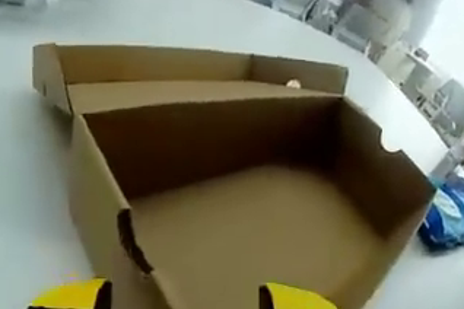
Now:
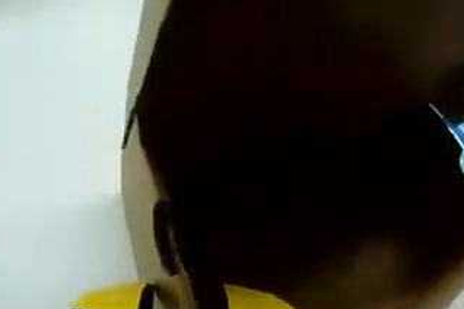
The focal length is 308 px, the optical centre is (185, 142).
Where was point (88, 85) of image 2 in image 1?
hidden
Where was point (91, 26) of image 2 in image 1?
hidden
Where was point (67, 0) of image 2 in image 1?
[115, 32]
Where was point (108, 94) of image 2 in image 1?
hidden
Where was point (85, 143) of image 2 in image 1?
hidden
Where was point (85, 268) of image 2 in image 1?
hidden
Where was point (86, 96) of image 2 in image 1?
hidden
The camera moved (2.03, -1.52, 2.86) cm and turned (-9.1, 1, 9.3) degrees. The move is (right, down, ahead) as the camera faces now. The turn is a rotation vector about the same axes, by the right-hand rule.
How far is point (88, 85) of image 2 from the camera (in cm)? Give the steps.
In image 1: hidden, so can't triangulate
Estimated depth ~ 27.4 cm
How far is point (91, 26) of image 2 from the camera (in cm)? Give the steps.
In image 1: hidden, so can't triangulate
Estimated depth ~ 34.4 cm
